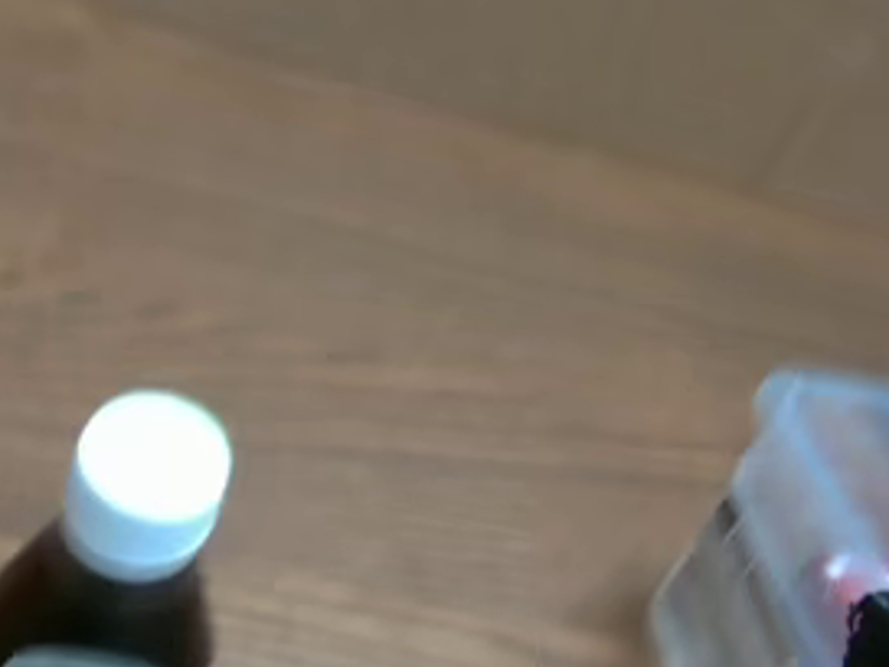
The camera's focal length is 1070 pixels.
The estimated width of the white cap at [155, 452] is 0.028 meters.
The camera depth at the white cap at [155, 452] is 0.205 meters.
